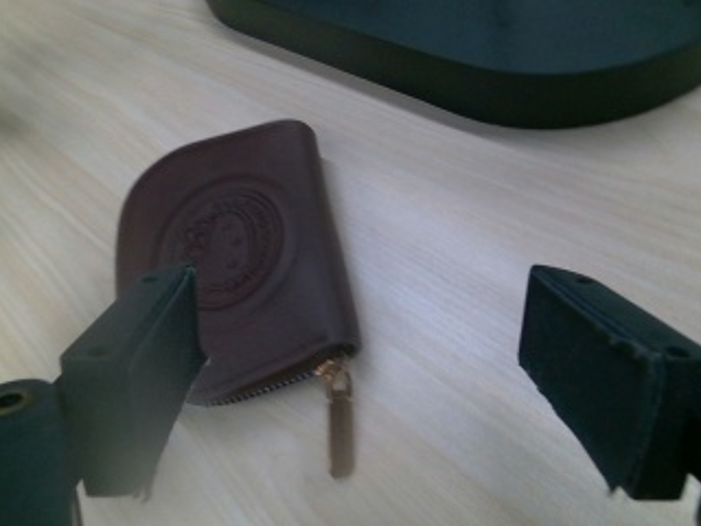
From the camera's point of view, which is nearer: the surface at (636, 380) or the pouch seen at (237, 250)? the surface at (636, 380)
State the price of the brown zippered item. Can't tell from the photo.
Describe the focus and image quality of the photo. The image is somewhat soft and grainy, with slightly blurred details.
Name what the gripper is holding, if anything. Nothing is held.
